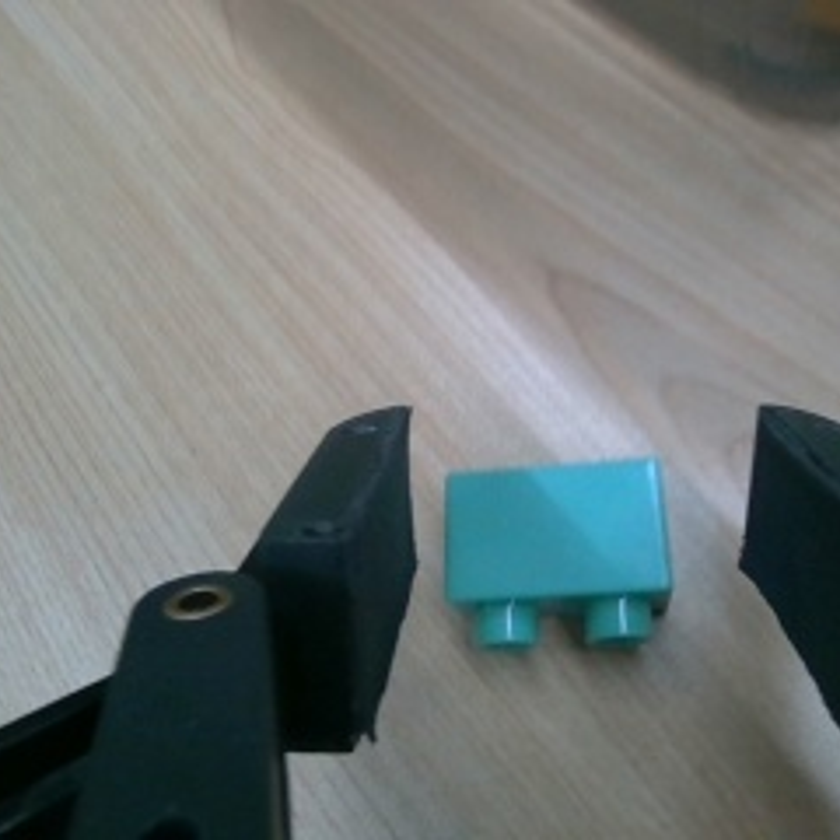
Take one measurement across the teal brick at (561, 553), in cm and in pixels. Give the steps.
True span: about 3.1 cm
Endpoints: (446, 553), (670, 553)
Span in pixels = 670 - 446 = 224 px
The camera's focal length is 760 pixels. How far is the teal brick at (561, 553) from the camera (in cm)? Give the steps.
Depth = focal length * true span / span in pixels = 760 * 3.1 / 224 = 10.5 cm
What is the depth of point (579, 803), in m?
0.11
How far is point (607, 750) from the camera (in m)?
0.11
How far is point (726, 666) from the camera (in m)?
0.11
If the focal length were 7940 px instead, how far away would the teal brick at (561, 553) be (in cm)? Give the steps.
Depth = focal length * true span / span in pixels = 7940 * 3.1 / 224 = 109.9 cm
